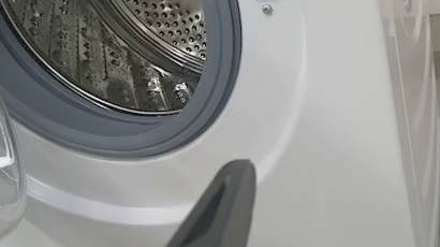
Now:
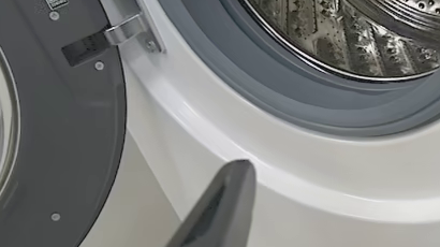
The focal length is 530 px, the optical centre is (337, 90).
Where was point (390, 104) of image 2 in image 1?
[157, 130]
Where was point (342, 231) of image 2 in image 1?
[129, 241]
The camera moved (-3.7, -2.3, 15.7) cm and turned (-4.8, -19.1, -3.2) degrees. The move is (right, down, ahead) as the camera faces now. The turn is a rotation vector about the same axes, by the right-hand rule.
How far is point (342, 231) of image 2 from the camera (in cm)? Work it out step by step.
Same point in image 1: (129, 241)
Lens distortion: small
Corrected for the turn = (129, 241) rotated by (4.8, 19.1, 3.2) degrees = (311, 179)
Parallax in y = 179 - 231 = -52 px
Pixels from centre = 179 - 90 = 89 px
Depth = (focal length * move down - pixels from centre * move ahead) / parallax = (530 * (-2.3) - 89 * 15.7) / (-52) = (-1219 - 1397.3) / (-52) = -2616.3 / (-52) = 50.3 cm
